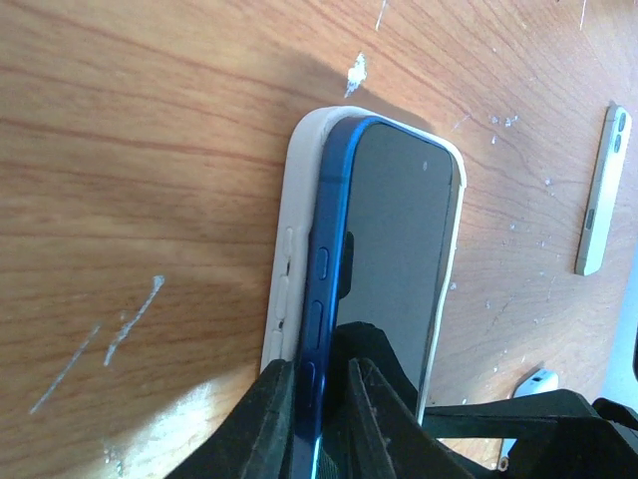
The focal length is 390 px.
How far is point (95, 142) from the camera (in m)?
0.07
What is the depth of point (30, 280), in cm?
6.6
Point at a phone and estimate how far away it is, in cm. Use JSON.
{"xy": [616, 130], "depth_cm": 31.9}
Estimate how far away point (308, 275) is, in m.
0.10
